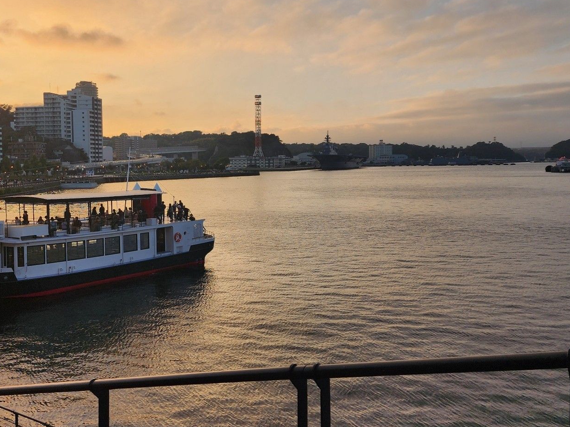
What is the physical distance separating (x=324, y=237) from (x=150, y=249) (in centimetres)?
2376

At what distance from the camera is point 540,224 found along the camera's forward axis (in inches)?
2532

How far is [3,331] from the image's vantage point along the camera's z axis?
23752 mm

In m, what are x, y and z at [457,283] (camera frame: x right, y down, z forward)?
(9.89, 4.03, 34.49)

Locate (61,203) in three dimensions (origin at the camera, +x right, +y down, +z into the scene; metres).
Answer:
(-12.83, -0.56, 31.75)

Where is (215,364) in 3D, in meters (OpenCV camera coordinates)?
(-2.57, 5.49, 20.79)

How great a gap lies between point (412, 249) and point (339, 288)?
16306 millimetres

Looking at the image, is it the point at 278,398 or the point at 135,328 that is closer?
the point at 278,398

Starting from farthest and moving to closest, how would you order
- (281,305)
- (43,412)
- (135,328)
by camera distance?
1. (281,305)
2. (135,328)
3. (43,412)

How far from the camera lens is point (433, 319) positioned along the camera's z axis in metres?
26.6

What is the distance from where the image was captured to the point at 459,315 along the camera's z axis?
27.4m

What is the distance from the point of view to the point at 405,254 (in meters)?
44.7

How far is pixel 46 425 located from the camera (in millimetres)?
6618

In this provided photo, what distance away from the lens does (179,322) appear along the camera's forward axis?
2620cm

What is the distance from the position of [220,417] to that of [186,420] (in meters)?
0.94

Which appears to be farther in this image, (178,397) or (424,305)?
(424,305)

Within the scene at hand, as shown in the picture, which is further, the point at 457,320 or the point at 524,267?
the point at 524,267

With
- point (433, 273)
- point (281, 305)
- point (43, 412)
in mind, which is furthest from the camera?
point (433, 273)

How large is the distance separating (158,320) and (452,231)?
39.1 metres

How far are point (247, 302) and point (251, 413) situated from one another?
14.3 metres

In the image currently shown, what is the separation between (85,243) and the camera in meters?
30.6

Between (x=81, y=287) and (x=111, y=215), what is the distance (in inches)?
198

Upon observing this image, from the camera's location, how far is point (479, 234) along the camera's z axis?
2221 inches
